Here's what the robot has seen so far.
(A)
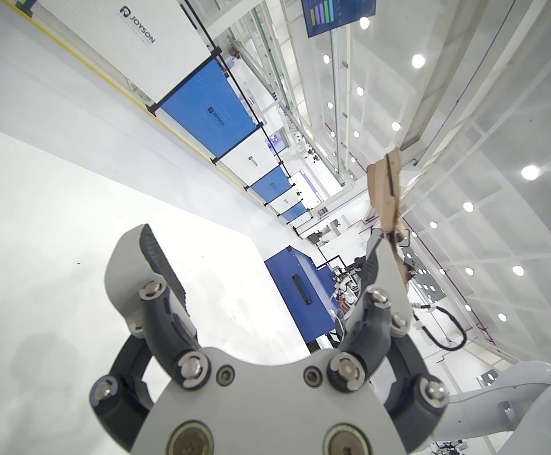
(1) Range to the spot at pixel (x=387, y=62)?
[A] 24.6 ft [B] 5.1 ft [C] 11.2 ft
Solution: C
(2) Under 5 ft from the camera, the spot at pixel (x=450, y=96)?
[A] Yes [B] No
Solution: B
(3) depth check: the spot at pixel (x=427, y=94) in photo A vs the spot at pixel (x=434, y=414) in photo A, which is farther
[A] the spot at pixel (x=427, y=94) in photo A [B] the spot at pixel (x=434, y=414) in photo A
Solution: A
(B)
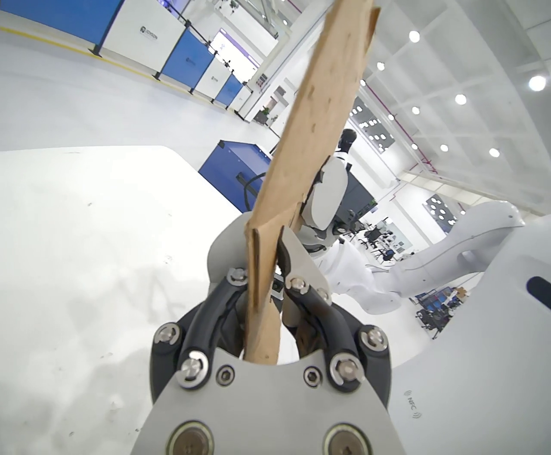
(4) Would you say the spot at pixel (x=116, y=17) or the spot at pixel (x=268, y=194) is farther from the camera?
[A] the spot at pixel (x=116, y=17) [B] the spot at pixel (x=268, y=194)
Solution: A
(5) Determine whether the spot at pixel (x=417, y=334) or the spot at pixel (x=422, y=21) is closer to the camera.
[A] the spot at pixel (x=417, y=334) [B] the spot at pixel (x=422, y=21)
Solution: B
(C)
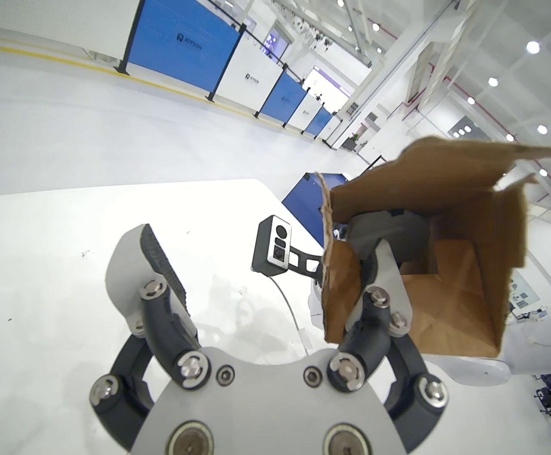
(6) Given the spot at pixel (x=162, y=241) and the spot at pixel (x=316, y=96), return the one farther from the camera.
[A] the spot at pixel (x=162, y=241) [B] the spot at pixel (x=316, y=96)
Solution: B
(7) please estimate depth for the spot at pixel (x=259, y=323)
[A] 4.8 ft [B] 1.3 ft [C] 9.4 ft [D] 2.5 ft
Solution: B
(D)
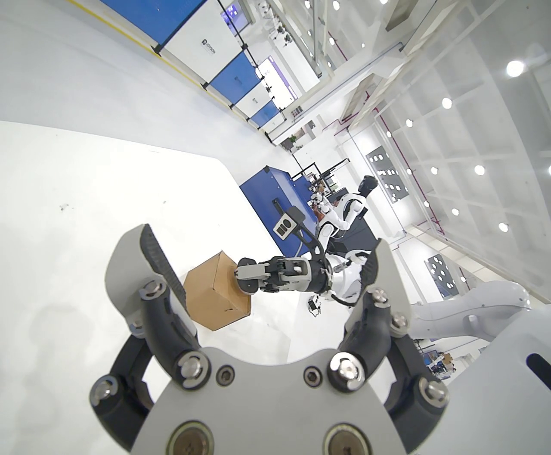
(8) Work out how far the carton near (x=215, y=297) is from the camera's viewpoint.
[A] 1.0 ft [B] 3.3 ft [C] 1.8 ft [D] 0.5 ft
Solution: A
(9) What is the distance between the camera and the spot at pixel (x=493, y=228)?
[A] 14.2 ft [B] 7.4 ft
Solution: A
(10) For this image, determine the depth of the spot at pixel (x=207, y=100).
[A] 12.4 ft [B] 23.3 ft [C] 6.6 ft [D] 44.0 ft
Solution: A
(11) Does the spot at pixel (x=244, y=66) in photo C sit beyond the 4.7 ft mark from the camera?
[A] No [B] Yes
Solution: B
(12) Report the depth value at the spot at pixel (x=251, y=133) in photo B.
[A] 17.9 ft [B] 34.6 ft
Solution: A
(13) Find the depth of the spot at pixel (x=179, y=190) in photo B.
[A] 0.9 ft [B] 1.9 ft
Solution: B
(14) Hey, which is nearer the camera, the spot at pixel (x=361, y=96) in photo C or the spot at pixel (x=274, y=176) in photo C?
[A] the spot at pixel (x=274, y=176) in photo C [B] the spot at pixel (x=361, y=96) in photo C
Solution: A
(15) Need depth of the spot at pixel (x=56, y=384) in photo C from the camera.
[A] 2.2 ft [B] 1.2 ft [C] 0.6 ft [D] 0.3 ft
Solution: C
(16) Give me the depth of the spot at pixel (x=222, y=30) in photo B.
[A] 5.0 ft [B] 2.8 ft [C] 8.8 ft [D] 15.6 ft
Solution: D
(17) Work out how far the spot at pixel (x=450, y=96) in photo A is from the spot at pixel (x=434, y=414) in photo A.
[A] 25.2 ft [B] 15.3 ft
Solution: B
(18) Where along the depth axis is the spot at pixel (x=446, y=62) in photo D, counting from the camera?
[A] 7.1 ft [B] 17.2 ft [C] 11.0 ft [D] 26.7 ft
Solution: C
